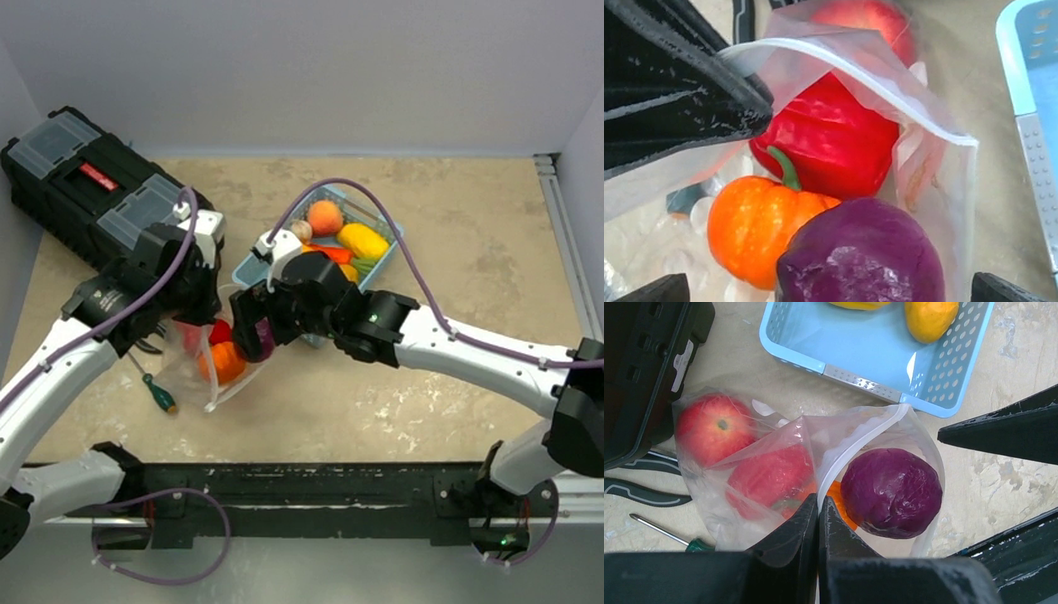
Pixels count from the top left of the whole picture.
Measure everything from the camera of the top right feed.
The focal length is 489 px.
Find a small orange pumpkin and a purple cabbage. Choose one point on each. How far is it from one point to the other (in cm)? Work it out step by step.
Small orange pumpkin: pixel (759, 226), depth ≈ 23.8 cm
Purple cabbage: pixel (859, 298), depth ≈ 16.4 cm
Difference in the image plane ≈ 4.7 cm
Depth difference = 23.8 - 16.4 = 7.4 cm
Total distance = √(difference in the image plane² + depth difference²) = √(4.7² + 7.4²) = 8.8 cm
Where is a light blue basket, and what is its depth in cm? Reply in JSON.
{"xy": [1045, 192], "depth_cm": 23.5}
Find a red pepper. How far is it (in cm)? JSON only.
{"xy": [832, 141], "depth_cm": 27.2}
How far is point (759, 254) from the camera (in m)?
0.236
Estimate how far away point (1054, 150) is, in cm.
31.5
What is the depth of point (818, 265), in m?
0.171
